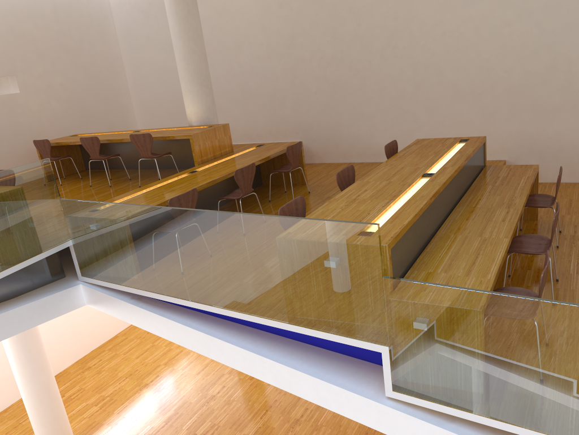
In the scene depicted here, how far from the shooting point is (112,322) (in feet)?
31.8

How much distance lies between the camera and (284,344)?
3714mm

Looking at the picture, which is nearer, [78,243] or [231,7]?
[78,243]

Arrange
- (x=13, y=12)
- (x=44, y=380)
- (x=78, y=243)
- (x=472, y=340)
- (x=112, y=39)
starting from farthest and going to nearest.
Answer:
(x=112, y=39)
(x=13, y=12)
(x=44, y=380)
(x=78, y=243)
(x=472, y=340)

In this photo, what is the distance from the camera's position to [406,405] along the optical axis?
3.07 meters

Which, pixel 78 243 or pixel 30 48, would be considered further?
pixel 30 48

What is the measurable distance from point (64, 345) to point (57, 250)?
5038 millimetres

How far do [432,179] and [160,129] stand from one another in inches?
173

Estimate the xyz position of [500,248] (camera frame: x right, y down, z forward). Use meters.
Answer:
(1.42, 0.21, 3.39)

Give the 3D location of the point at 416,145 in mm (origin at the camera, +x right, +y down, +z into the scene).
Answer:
(1385, -781, 5473)

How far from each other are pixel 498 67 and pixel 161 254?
4.99m

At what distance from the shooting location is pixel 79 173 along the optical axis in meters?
8.21

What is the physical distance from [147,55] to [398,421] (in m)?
8.23

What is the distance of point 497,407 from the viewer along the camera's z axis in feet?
8.86

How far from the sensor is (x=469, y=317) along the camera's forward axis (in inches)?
103

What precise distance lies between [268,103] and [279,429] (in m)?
4.99

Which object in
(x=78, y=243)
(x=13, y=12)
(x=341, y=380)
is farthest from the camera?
(x=13, y=12)

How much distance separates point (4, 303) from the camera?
432 cm

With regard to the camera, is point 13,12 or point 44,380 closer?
point 44,380

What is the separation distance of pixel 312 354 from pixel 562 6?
5.17 m

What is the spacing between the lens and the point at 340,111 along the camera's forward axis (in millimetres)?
7739

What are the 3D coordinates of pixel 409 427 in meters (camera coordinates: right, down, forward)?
(0.72, 1.26, 3.02)

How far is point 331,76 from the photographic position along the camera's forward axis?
7625mm
